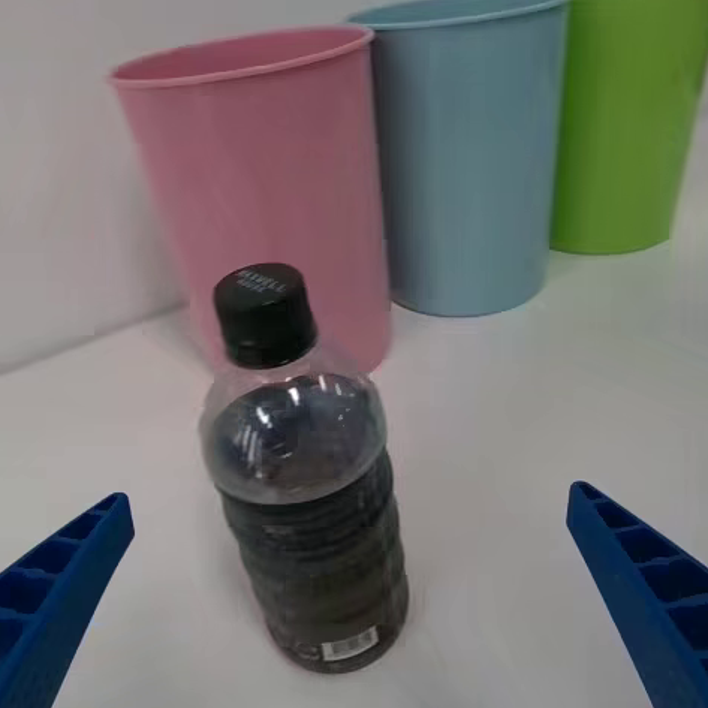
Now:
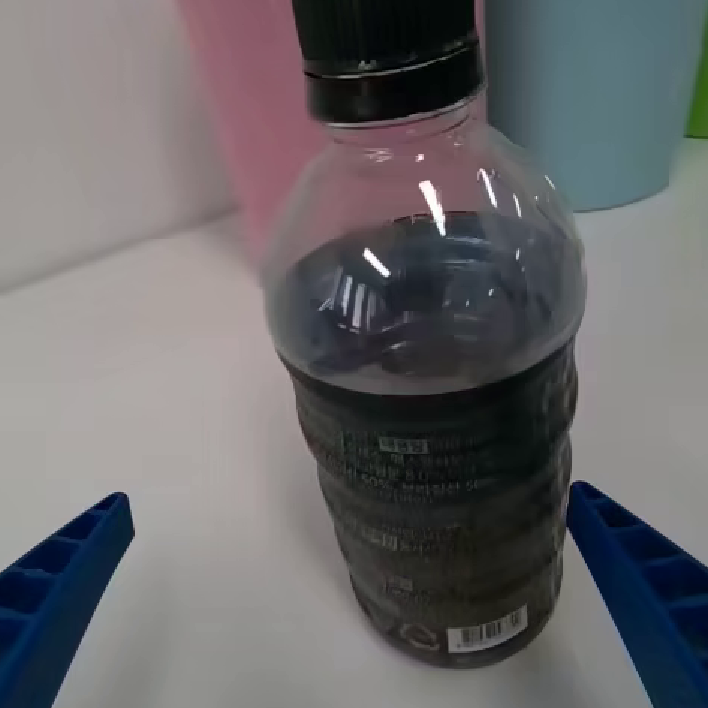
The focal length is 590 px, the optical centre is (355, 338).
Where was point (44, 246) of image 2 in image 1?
[38, 335]
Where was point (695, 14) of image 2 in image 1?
[548, 175]
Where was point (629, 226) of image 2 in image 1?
[509, 328]
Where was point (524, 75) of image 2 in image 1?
[425, 214]
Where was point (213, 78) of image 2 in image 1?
[184, 228]
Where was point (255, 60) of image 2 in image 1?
[216, 221]
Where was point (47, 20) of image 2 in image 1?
[51, 163]
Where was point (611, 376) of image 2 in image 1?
[475, 453]
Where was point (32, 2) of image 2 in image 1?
[41, 151]
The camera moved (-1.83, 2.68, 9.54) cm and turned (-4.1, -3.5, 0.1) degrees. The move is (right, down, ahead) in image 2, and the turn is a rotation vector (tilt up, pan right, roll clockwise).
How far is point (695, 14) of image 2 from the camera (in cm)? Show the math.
In image 1: (548, 175)
Lens distortion: small
Corrected for the turn = (548, 175) rotated by (4.1, 3.5, -0.1) degrees = (593, 124)
Shift in y = 124 - 14 = 110 px
Pixels from centre = 124 - 338 = -214 px
Depth = (focal length * move down - pixels from centre * move ahead) / shift = (590 * 2.68 - (-214) * 9.54) / 110 = (1581.2 - (-2041.56)) / 110 = 3622.76 / 110 = 32.9 cm
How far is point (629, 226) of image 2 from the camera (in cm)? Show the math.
In image 1: (509, 328)
Lens distortion: small
Corrected for the turn = (509, 328) rotated by (4.1, 3.5, -0.1) degrees = (549, 285)
Shift in x = 549 - 629 = -80 px
Pixels from centre = 549 - 355 = 194 px
Depth = (focal length * move right - pixels from centre * move ahead) / shift = (590 * (-1.83) - 194 * 9.54) / (-80) = (-1079.7 - 1850.76) / (-80) = -2930.46 / (-80) = 36.6 cm
